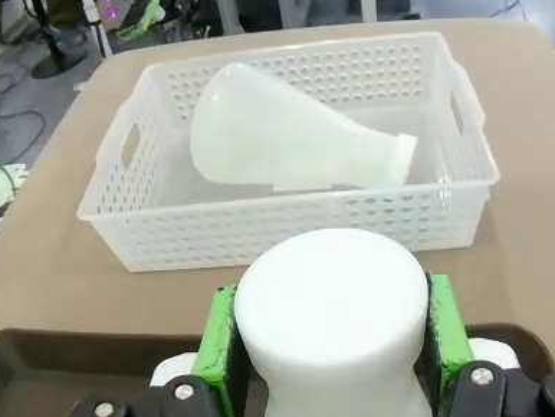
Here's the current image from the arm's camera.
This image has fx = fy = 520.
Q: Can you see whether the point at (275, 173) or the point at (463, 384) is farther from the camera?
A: Probably the point at (275, 173).
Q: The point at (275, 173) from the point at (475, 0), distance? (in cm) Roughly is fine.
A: Around 275 centimetres.
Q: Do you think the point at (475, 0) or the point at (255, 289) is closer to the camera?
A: It's the point at (255, 289).
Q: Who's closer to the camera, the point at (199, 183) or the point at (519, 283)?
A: The point at (519, 283).
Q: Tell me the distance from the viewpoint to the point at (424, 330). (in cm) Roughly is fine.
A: The point at (424, 330) sits about 13 centimetres away.
